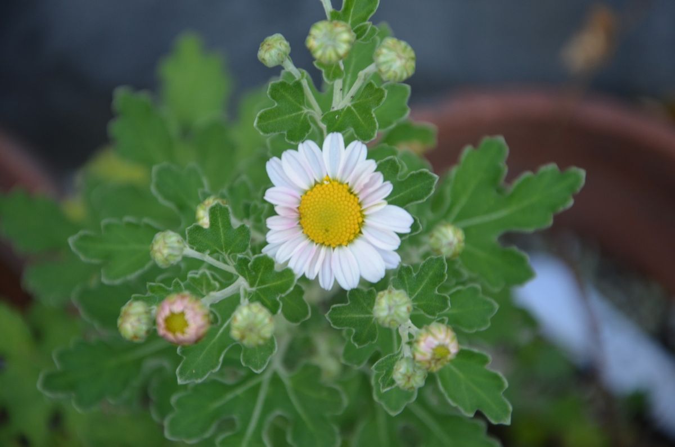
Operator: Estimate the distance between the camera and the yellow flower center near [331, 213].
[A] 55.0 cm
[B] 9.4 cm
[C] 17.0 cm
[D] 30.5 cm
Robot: D
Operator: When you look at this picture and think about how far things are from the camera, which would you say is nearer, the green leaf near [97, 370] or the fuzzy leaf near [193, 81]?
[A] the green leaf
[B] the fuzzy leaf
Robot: A
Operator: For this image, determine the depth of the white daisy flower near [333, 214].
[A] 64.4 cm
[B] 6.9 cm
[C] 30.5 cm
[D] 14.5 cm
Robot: C
